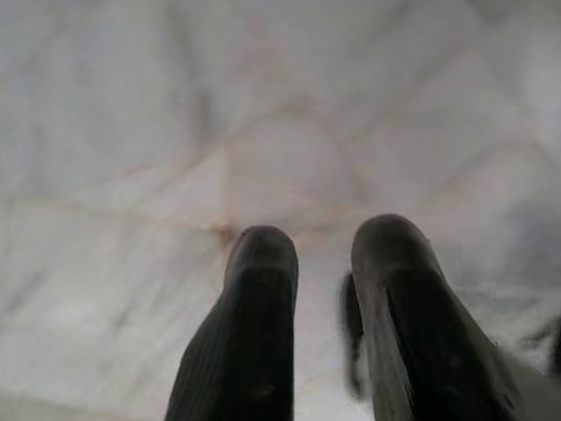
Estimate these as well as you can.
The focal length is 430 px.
pixel (x=500, y=208) to pixel (x=541, y=224) dist (centimeters) = 6.3
distance camera to pixel (x=500, y=208) (centimeters) = 62.7
pixel (x=474, y=270) to pixel (x=262, y=113) dist (centimeters) = 39.7
3D dist pixel (x=19, y=367) to pixel (x=24, y=400) (centimeters) = 5.4
deeper of pixel (x=541, y=224) and pixel (x=118, y=35) = pixel (x=118, y=35)
